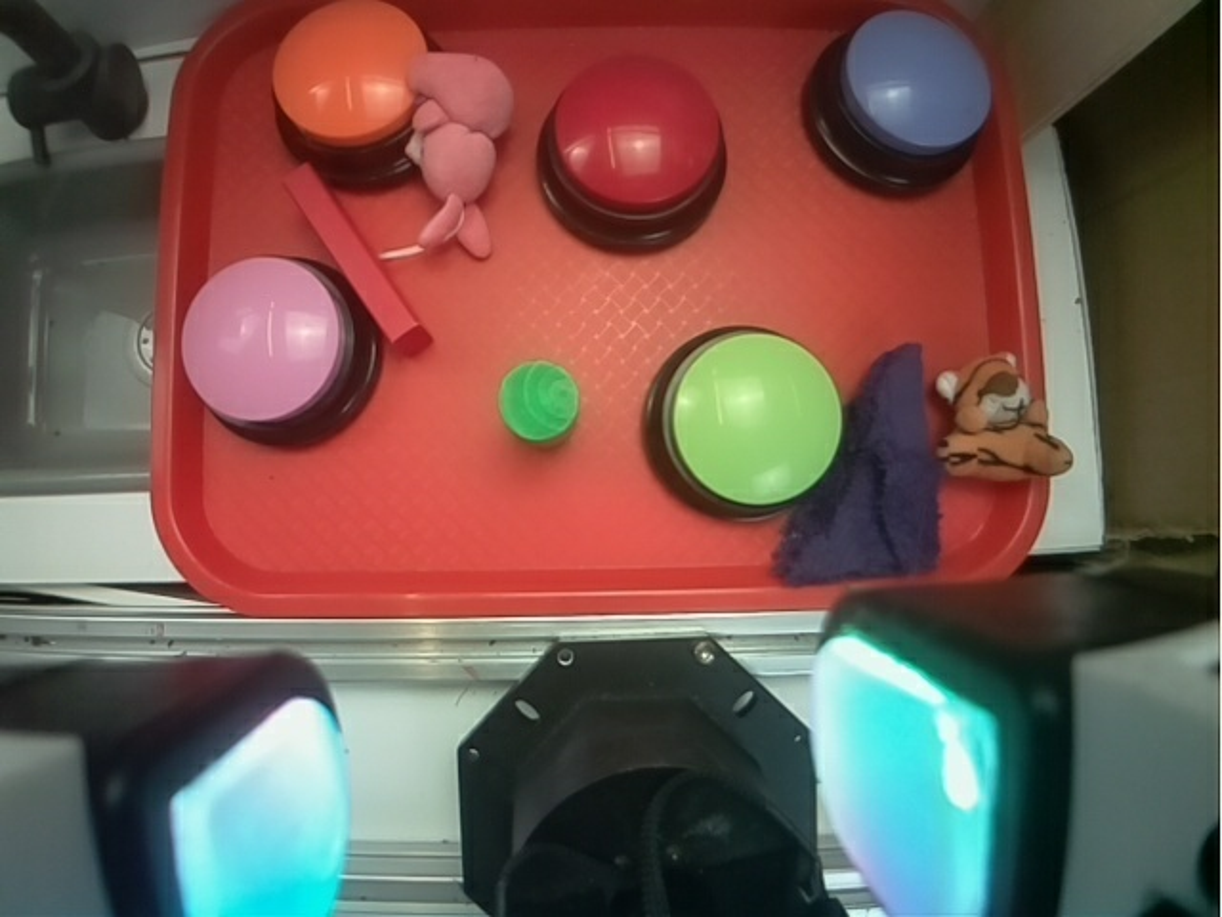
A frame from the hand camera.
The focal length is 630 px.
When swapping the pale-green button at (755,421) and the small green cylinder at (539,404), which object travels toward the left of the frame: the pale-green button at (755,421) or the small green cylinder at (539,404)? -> the pale-green button
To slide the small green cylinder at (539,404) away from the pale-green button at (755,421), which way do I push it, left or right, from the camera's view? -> left
